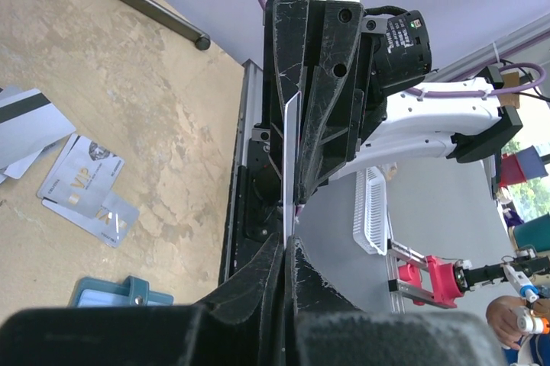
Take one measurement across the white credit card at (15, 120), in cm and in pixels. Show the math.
Actual size ≈ 5.8 cm
Endpoints: (5, 99), (31, 154)
Size in the image = √((31 - 5)² + (154 - 99)²) = 61 px
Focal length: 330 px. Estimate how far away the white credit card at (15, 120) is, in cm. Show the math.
Distance from the camera = focal length · actual size / size in the image = 330 · 5.8 / 61 = 31.4 cm
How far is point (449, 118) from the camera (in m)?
0.40
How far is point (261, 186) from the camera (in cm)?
55.2
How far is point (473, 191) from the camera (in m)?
2.44
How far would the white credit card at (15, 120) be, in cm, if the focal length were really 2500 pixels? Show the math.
Distance from the camera = focal length · actual size / size in the image = 2500 · 5.8 / 61 = 237.7 cm
